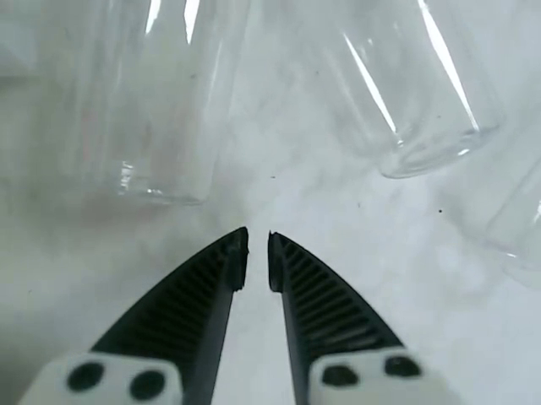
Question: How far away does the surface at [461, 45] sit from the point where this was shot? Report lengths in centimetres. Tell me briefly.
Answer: About 16.5 centimeters.

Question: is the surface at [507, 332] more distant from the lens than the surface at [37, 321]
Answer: yes

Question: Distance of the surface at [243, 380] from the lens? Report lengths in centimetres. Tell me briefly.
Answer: Around 15.2 centimeters.

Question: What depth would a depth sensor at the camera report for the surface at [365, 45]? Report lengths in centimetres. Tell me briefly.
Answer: About 15.4 centimeters.

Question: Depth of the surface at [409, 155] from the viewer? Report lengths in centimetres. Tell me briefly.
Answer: Looks like 16.0 centimeters.

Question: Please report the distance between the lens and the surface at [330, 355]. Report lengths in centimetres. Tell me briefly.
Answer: About 8.2 centimeters.

